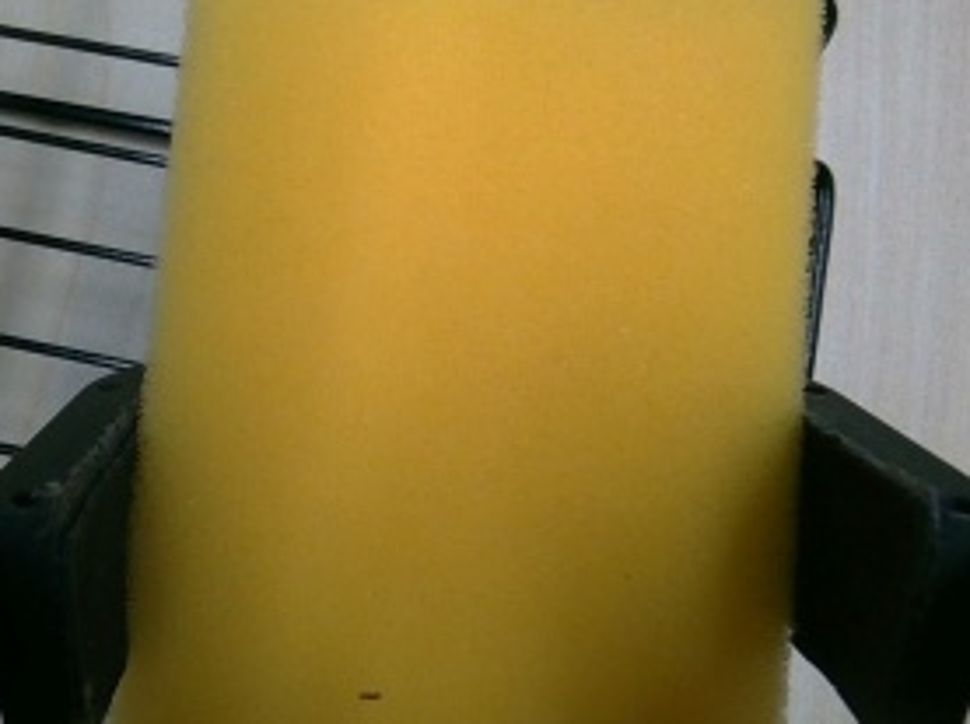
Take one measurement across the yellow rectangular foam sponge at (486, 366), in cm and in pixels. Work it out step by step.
Physical span ≈ 6.6 cm
Edge pixels: (155, 348), (798, 383)
Span in the image = √((798 − 155)² + (383 − 348)²) = 644 px
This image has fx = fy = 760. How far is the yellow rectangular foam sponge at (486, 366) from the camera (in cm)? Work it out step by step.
Depth = focal length × physical span ÷ span in the image = 760 × 6.6 ÷ 644 = 7.8 cm
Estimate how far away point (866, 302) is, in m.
0.16
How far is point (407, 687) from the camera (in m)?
0.07
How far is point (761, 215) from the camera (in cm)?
7.6
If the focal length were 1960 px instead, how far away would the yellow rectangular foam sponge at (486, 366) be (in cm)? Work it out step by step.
Depth = focal length × physical span ÷ span in the image = 1960 × 6.6 ÷ 644 = 20.1 cm
